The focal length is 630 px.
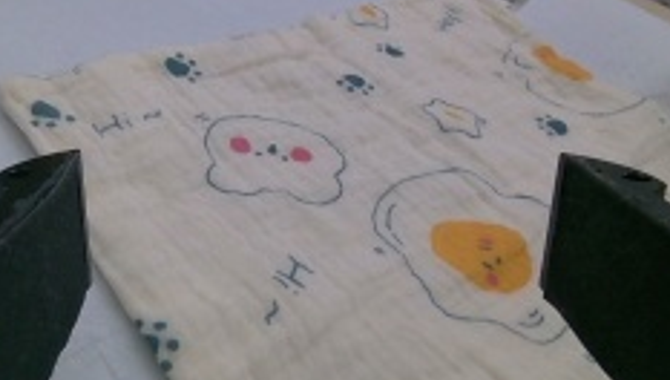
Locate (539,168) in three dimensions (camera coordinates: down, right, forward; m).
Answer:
(-0.010, 0.088, 0.287)

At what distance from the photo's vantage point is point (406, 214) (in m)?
0.24

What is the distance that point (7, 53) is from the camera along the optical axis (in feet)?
0.79

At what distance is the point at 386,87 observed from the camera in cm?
30.3

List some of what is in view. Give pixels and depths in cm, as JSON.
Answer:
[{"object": "cloth", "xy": [366, 231], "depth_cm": 22.5}]

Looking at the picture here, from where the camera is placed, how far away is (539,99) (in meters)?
0.34

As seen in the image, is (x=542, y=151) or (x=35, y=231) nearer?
(x=35, y=231)

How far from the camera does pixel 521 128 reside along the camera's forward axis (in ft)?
1.01

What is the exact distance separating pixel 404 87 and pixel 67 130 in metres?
0.16

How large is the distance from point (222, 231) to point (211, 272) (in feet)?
0.06

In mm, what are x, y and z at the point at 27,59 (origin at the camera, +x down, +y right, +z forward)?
(-54, -127, 241)

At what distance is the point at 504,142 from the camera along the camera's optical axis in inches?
11.62

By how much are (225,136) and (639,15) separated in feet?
1.22

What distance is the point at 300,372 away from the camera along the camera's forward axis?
176mm

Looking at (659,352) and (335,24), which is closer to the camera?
(659,352)

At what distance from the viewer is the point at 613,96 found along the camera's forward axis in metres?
0.36

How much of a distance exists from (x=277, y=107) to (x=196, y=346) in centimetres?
12.3

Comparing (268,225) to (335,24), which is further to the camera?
(335,24)
